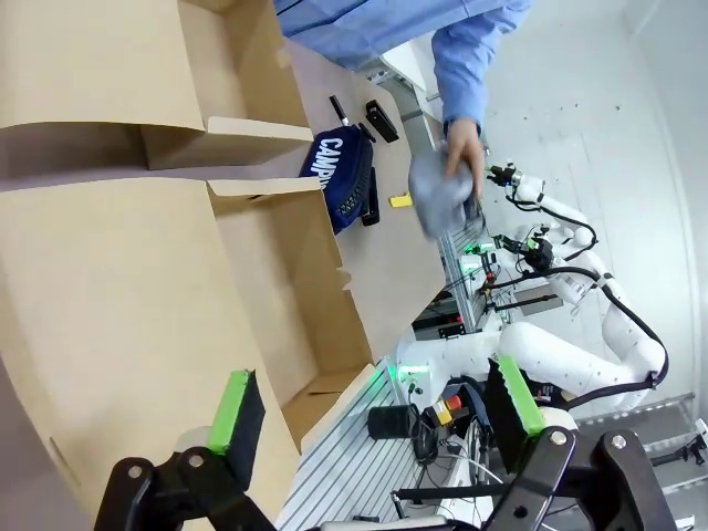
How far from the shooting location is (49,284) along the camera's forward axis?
0.477ft

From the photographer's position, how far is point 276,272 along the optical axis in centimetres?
48.4

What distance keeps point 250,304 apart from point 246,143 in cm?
17.5

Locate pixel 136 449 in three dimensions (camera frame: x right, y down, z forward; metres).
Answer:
(-0.106, 0.087, 0.163)

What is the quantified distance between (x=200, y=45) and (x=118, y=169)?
0.22m

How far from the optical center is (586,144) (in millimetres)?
2673

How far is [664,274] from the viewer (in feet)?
8.45

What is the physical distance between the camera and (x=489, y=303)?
263.3cm

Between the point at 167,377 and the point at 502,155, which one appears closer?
the point at 167,377

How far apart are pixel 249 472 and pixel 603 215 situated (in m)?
3.33

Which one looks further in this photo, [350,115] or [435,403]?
[435,403]

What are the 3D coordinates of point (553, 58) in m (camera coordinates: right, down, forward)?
(1.597, -1.706, 2.619)

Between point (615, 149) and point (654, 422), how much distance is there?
7.646 ft

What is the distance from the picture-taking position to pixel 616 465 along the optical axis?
77mm

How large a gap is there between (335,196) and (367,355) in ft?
0.76

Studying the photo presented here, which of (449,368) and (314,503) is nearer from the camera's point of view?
(314,503)

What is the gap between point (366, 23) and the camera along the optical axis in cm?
68.4

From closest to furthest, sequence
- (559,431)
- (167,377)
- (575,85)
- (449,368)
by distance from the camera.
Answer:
(559,431) < (167,377) < (449,368) < (575,85)

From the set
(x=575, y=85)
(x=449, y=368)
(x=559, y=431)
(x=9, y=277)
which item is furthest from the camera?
(x=575, y=85)

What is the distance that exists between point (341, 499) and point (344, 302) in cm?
48.2

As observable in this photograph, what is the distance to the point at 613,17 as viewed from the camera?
2.32 meters

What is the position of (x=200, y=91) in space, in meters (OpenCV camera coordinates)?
(-0.181, -0.213, 0.419)

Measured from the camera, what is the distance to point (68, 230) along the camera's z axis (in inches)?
6.38
